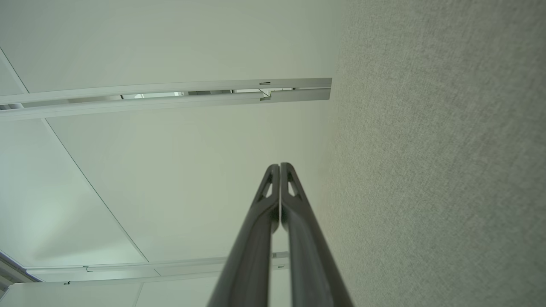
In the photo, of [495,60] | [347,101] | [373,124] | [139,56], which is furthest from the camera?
[139,56]

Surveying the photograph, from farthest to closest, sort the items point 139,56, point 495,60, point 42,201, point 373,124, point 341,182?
point 42,201 > point 139,56 > point 341,182 > point 373,124 > point 495,60

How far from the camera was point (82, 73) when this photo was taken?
2.129 feet

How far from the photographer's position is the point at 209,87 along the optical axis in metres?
0.687

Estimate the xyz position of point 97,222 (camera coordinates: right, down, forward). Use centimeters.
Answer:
(-86.2, 34.9, 100.9)

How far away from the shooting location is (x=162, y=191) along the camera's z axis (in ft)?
3.065

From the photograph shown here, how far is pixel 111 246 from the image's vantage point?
1.122 m

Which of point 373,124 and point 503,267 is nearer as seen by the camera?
point 503,267

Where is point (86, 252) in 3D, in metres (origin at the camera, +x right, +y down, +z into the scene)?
(-1.047, 0.569, 1.144)

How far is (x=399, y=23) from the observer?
0.188 m

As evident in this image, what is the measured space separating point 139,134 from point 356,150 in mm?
777

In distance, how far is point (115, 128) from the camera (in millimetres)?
753

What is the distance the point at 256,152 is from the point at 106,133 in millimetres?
557

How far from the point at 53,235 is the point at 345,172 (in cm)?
151.3

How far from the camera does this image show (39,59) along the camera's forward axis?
0.619 meters

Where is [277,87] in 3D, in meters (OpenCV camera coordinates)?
(0.019, -0.212, 0.694)

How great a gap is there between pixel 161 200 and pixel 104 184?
9.59 inches

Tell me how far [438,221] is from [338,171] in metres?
0.202

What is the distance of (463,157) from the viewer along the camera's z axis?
0.134 m

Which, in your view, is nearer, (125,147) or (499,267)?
(499,267)

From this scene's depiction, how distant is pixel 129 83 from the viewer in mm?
674

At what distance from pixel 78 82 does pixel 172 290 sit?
1.152 m

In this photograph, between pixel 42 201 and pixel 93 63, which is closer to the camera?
pixel 93 63
